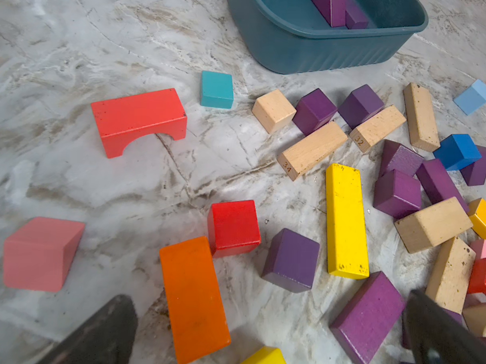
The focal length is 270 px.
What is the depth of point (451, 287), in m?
0.226
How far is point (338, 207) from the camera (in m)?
0.224
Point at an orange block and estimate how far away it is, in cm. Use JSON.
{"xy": [196, 310], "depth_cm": 15.1}
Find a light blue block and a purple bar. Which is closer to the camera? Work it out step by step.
Light blue block: pixel (215, 81), depth ≈ 24.4 cm
Purple bar: pixel (361, 326), depth ≈ 18.9 cm
Compare the depths: 18.9 < 24.4
Closer to the camera: purple bar
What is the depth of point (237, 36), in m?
0.304
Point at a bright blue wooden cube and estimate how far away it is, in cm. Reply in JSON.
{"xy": [458, 153], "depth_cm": 29.2}
